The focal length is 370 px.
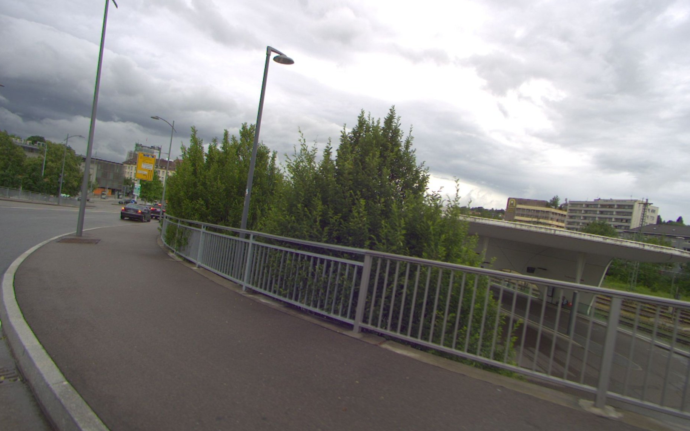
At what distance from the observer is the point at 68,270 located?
6.72 m

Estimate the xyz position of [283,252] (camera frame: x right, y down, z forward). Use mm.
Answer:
(-926, 536, 5657)

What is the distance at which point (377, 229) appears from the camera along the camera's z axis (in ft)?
17.5

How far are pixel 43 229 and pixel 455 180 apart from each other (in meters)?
16.6

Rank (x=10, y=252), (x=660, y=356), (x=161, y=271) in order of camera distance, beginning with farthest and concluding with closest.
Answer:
(x=660, y=356)
(x=10, y=252)
(x=161, y=271)

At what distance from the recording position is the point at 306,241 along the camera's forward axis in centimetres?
532

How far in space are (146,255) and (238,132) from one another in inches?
165

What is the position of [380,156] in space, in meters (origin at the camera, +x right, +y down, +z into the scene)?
(0.55, -0.90, 5.90)

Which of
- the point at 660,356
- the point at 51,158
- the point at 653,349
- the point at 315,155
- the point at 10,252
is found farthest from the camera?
the point at 51,158

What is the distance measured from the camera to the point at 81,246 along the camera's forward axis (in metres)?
10.4

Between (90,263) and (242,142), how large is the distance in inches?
174

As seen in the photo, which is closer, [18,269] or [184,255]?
[18,269]

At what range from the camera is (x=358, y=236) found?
5.16 metres

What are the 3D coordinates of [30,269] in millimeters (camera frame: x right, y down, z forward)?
(-5439, 904, 6501)

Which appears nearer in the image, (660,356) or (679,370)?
(679,370)

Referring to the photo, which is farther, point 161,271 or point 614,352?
point 614,352

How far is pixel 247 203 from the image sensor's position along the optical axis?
860cm

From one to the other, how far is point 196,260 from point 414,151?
5324 millimetres

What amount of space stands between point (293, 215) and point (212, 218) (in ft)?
14.0

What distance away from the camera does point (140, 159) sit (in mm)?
54583

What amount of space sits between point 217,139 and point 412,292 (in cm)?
776

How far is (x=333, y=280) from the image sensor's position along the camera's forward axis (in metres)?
5.06

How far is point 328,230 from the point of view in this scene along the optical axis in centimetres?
527
